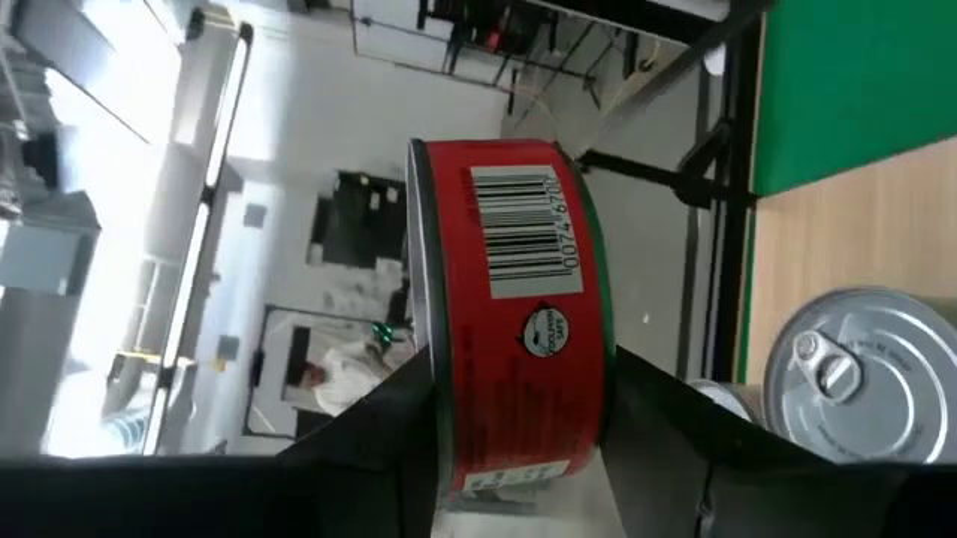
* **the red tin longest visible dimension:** 7 cm
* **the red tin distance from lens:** 8 cm
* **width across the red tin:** 3 cm
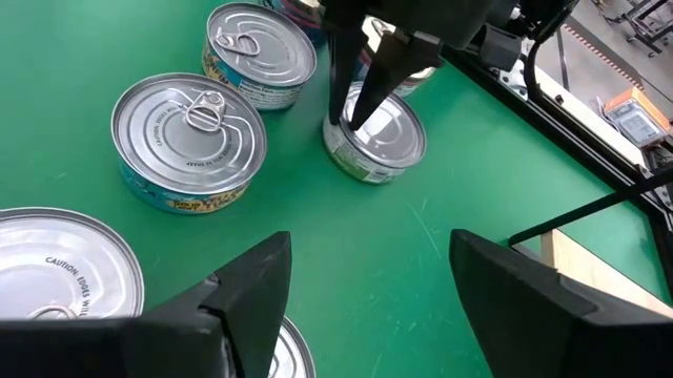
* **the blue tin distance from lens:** 20 cm
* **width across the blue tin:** 8 cm
